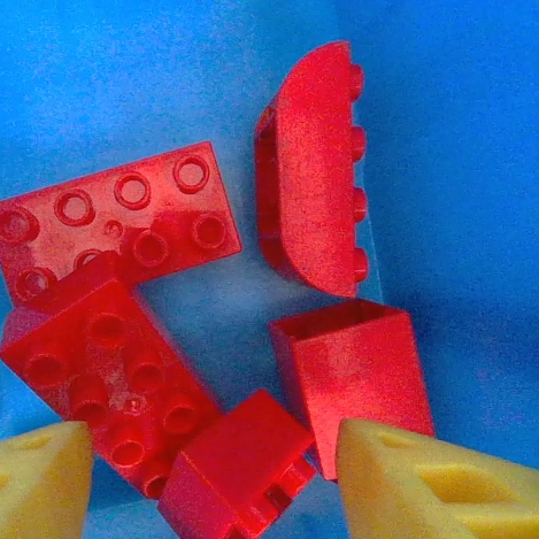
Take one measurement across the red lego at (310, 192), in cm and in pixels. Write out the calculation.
True size ≈ 5.7 cm
Edge pixels: (308, 55), (312, 287)
Size in pixels = √((312 − 308)² + (287 − 55)²) = 232 px
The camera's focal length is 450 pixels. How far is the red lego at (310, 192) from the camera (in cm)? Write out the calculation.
Distance from the camera = focal length × true size ÷ size in pixels = 450 × 5.7 ÷ 232 = 11.1 cm
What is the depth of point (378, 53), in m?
0.123
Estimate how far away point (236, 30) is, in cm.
13.7
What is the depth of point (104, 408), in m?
0.107
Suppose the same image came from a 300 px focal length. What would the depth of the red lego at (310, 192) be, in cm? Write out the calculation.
Distance from the camera = focal length × true size ÷ size in pixels = 300 × 5.7 ÷ 232 = 7.4 cm
